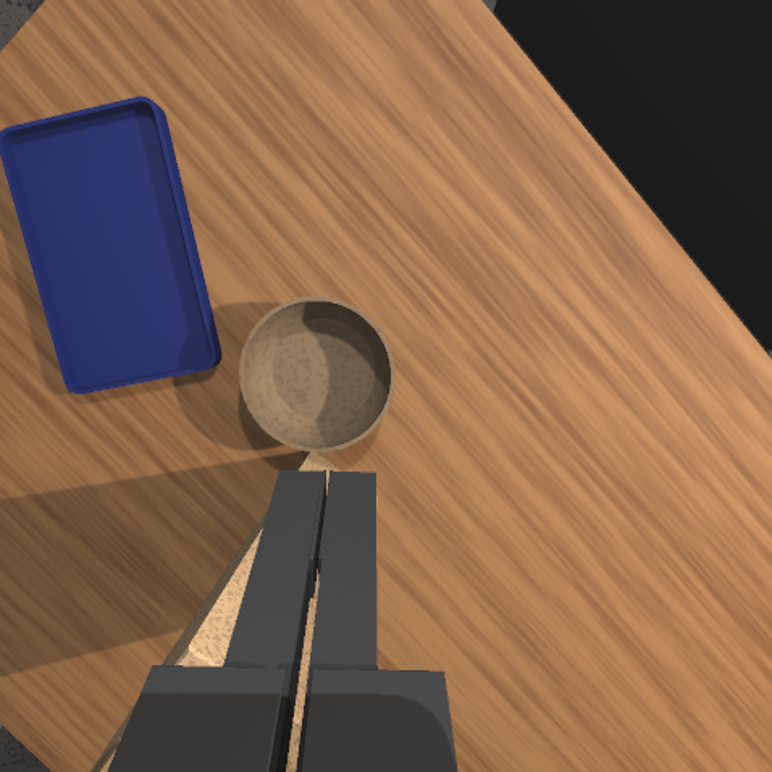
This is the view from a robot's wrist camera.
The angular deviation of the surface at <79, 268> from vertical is 90°.
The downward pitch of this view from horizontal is 82°.
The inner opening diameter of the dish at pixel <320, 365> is 81mm.
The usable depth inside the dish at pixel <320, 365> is 28mm.
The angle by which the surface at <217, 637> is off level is 90°.
